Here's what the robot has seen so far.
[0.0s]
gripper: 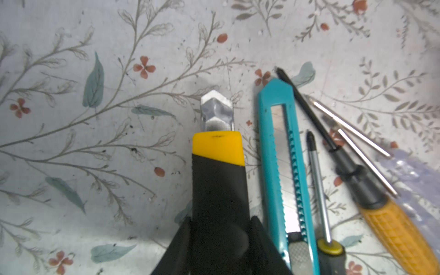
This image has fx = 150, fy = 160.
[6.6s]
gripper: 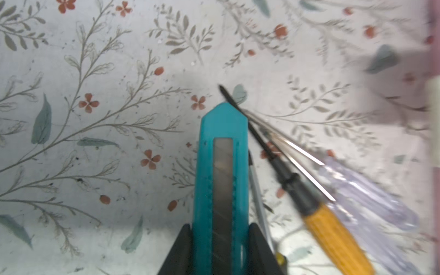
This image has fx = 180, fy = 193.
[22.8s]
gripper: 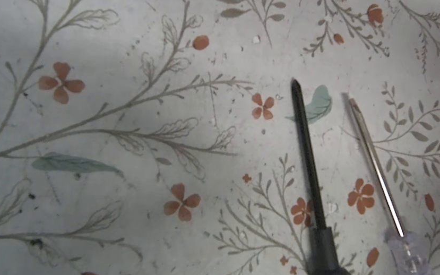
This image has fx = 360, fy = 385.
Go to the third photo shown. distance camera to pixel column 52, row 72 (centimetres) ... 14
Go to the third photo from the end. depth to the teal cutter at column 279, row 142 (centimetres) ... 11
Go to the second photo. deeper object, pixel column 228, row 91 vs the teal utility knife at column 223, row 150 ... pixel column 228, row 91
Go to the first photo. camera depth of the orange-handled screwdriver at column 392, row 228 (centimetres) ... 10
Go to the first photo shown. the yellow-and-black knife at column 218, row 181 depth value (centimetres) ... 8
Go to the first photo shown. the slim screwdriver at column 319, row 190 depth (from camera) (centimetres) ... 11
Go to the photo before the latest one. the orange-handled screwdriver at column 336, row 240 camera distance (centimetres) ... 12
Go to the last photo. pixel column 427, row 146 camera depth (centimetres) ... 20
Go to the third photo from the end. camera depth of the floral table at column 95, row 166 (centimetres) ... 11
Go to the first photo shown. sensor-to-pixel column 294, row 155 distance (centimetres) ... 10
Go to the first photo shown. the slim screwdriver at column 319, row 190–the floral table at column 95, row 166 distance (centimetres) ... 16
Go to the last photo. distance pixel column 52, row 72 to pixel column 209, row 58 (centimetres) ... 6
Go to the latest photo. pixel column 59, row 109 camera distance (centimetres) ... 14
